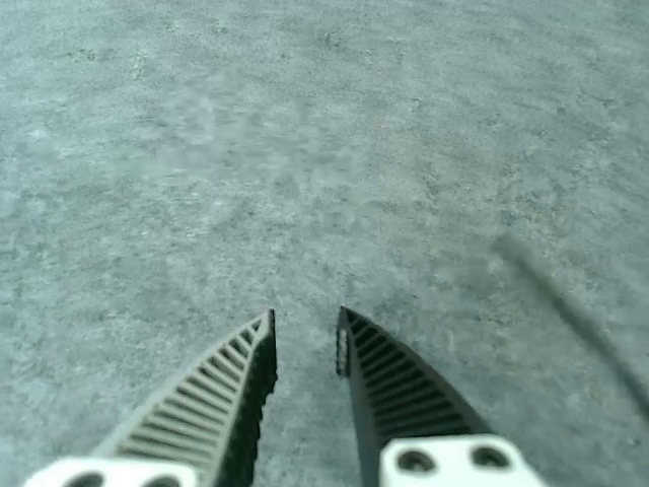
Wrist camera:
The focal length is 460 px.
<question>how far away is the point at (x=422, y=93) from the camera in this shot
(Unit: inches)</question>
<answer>Around 8.5 in</answer>
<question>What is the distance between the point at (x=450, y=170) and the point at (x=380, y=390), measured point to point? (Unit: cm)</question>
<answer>Around 12.9 cm</answer>
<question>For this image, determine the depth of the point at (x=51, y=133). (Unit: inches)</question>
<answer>Around 7.7 in</answer>
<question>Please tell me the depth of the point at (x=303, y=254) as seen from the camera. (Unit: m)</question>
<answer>Around 0.186 m</answer>
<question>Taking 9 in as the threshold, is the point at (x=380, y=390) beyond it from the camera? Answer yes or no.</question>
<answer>No</answer>
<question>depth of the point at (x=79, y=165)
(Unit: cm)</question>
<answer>Around 19.1 cm</answer>
